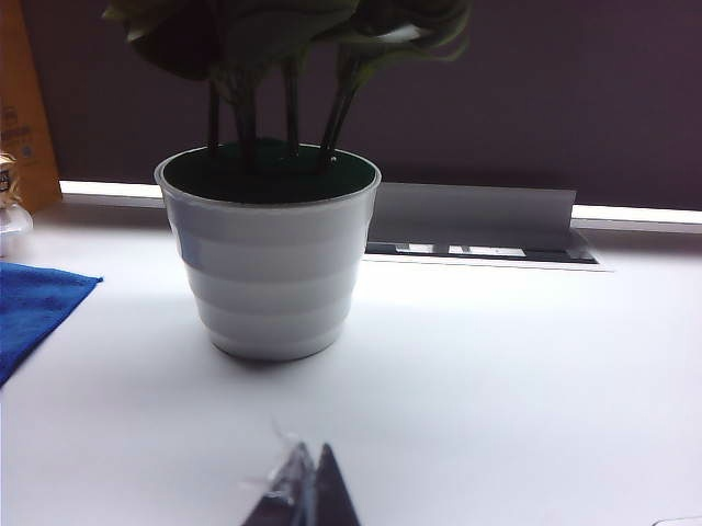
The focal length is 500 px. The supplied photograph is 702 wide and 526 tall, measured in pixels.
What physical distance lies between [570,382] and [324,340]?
18.6 centimetres

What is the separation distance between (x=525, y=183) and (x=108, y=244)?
509mm

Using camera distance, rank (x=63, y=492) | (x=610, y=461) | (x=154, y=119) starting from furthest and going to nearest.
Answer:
(x=154, y=119) → (x=610, y=461) → (x=63, y=492)

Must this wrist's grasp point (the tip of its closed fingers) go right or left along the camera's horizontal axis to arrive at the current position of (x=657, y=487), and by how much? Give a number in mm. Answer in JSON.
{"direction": "right", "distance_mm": 181}

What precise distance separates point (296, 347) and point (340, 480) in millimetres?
112

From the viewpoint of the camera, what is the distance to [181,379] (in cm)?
35.6

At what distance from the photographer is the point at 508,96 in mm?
601

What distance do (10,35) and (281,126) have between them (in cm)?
31.7

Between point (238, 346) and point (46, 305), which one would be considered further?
point (46, 305)

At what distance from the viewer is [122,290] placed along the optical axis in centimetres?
46.4

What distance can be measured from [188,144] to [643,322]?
0.553 meters

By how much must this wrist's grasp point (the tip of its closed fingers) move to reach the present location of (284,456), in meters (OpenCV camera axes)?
(-0.036, 0.077, 0.203)

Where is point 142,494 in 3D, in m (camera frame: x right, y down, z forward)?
(-0.118, 0.125, 0.271)

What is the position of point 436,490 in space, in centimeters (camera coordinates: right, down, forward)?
(4.2, 12.7, 28.0)

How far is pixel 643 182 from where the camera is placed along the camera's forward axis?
2.109 feet

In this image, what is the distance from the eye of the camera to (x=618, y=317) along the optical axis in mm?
455

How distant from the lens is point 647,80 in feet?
1.926

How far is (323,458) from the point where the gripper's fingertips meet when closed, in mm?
217

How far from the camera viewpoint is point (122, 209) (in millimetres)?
648

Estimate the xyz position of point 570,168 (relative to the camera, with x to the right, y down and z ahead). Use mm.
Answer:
(268, -123, 637)

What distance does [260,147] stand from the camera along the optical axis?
396 mm

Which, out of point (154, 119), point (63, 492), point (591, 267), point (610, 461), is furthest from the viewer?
point (154, 119)

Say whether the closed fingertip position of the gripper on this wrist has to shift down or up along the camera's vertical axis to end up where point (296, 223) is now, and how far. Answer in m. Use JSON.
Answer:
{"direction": "up", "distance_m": 0.064}

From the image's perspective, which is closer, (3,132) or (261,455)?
(261,455)

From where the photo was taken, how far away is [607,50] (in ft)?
1.885

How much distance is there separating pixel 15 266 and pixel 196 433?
285mm

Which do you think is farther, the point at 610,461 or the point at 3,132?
the point at 3,132
